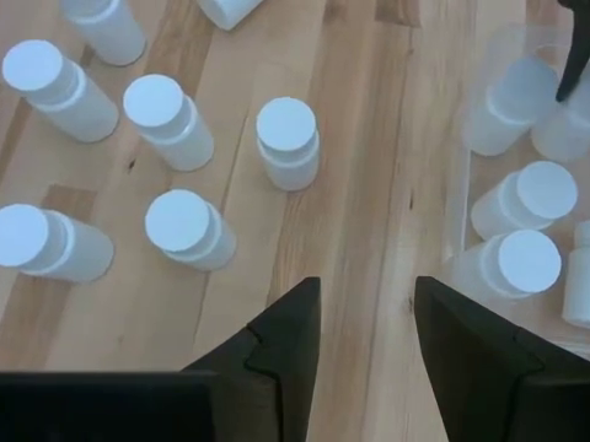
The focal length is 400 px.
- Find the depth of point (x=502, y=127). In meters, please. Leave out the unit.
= 0.255
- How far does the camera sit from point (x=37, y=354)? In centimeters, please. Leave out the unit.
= 28.4
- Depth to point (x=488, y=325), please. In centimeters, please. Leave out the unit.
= 7.2
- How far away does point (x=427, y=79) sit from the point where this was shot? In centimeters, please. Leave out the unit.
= 32.2
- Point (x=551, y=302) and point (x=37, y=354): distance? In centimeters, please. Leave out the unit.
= 36.1
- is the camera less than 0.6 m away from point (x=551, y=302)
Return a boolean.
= true
